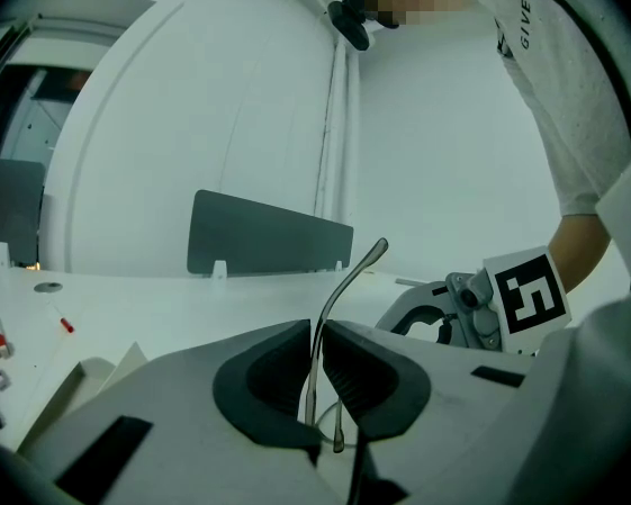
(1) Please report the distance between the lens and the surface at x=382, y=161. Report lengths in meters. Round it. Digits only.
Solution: 1.01
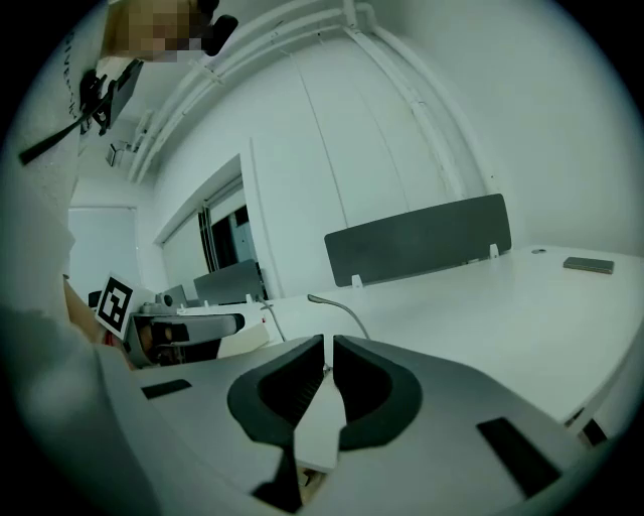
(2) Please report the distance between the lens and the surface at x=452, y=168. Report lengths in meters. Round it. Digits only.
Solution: 0.48
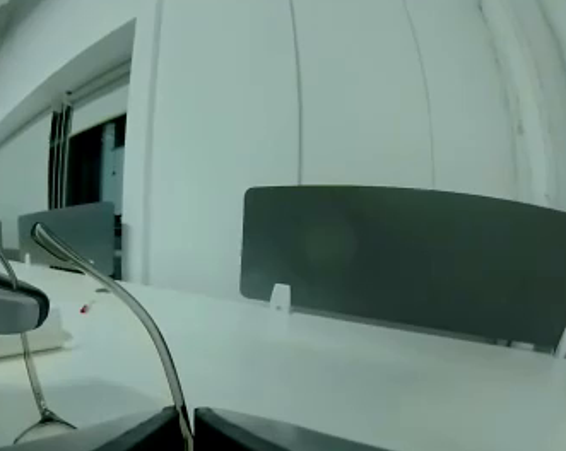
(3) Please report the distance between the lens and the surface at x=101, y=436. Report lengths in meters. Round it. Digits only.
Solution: 0.05
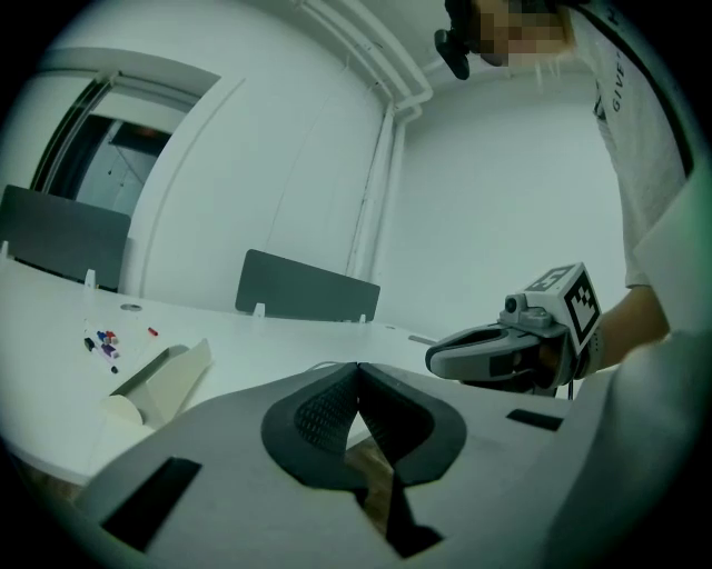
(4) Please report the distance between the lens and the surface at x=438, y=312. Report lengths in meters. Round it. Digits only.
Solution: 0.99
